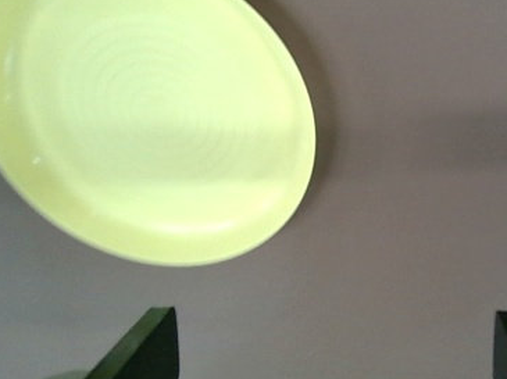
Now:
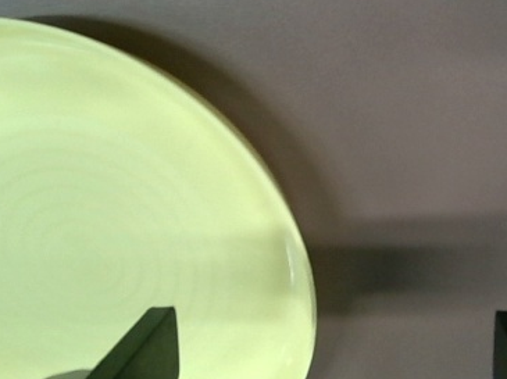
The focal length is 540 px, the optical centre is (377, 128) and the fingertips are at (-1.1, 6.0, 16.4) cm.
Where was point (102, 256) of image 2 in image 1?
[173, 113]
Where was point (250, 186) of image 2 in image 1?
[283, 81]
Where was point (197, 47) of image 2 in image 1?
out of view
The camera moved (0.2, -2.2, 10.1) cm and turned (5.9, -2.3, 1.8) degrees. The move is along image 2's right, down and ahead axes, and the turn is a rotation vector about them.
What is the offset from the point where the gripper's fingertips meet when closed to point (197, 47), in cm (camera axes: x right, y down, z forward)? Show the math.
In image 1: out of view, so can't triangulate
Estimated depth ~ 16.4 cm
Right of the camera = (x - centre x) * depth / focal length = (197 - 377) * 16.4 / 540 = -5.5 cm
Down from the camera = (y - centre y) * depth / focal length = (47 - 128) * 16.4 / 540 = -2.5 cm
Offset = (right, down, depth) - fingertips = (-5.5, -2.5, 16.4) - (-1.1, 6.0, 16.4) = (-4.4, -8.5, 0.0) cm
Between the fingers? no
